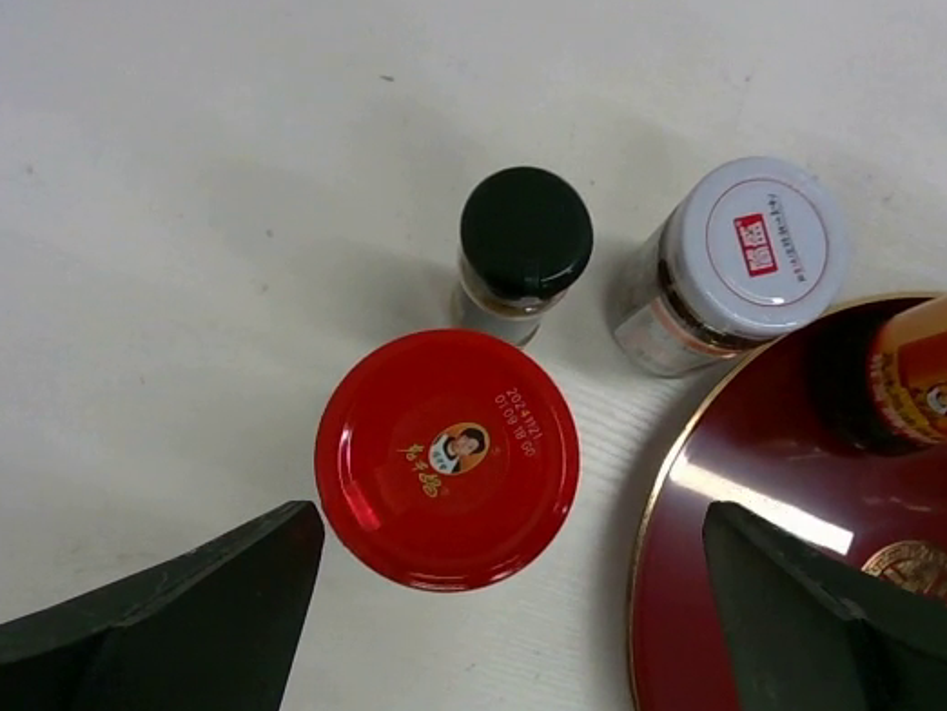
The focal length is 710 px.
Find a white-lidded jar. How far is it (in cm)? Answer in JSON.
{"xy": [746, 265], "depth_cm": 23.6}
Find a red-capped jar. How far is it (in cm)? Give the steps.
Pixel: (447, 439)
Endpoints: (314, 460), (577, 460)
Apparent span = 577 − 314 = 263 px
Actual span ≈ 6.5 cm
Depth = focal length × actual span ÷ apparent span = 710 × 6.5 ÷ 263 = 17.5 cm
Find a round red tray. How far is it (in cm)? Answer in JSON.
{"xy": [753, 448], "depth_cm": 32.9}
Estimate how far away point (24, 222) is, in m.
0.29
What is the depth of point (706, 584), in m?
0.32
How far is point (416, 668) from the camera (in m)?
0.30
